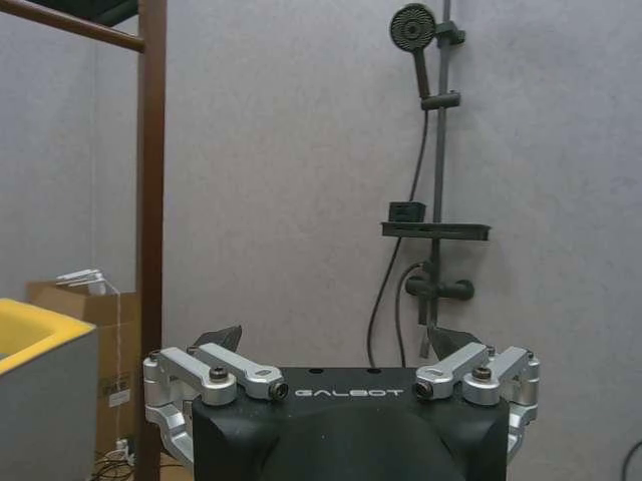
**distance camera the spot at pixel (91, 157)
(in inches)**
82.0 in

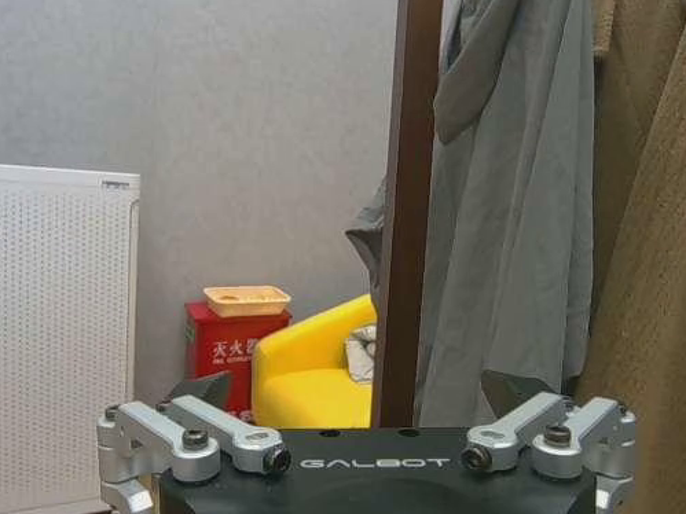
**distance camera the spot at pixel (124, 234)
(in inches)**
47.0 in

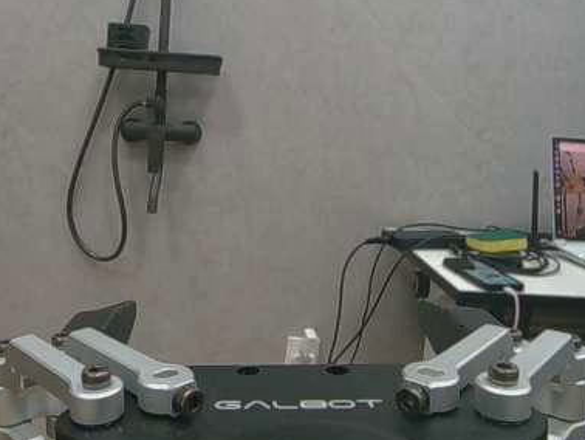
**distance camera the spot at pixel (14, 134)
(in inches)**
51.5 in

